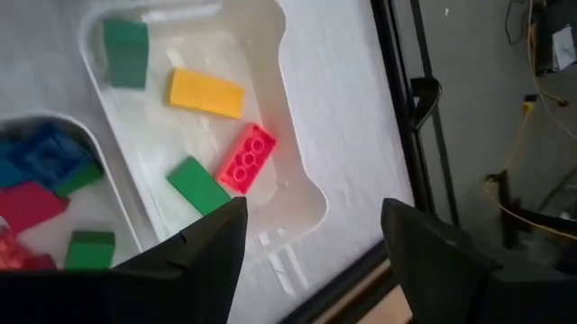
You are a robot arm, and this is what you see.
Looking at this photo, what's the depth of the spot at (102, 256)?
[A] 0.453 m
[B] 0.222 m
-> B
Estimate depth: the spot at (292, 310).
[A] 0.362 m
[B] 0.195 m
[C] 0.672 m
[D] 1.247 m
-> A
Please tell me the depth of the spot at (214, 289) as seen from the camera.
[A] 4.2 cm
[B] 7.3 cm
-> B
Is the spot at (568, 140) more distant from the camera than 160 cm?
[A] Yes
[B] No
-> A
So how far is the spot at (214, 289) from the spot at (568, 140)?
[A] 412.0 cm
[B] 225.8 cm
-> A
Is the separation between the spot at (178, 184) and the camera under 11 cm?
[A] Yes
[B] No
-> B
